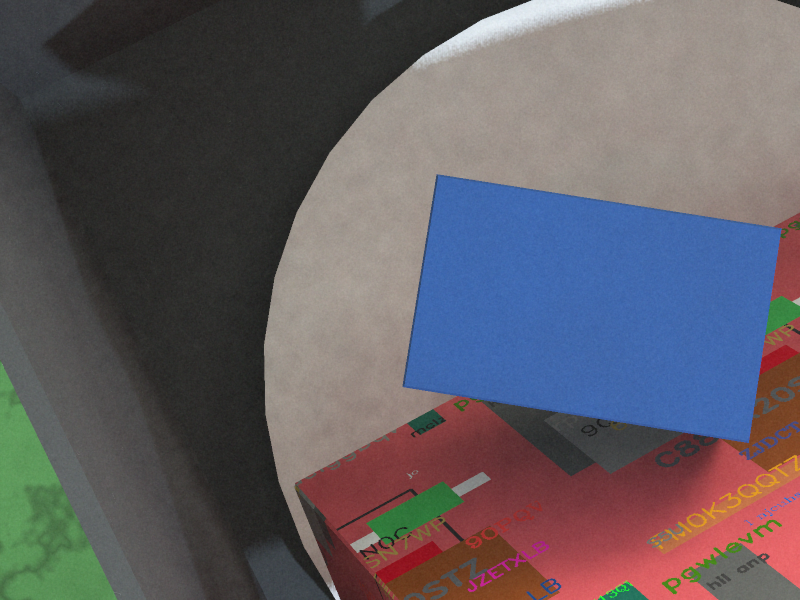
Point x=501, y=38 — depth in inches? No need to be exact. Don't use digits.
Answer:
twenty-four inches
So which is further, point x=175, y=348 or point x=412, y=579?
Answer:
point x=175, y=348
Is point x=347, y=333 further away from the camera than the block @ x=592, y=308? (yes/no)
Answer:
yes
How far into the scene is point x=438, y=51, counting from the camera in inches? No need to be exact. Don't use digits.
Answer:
twenty-four inches
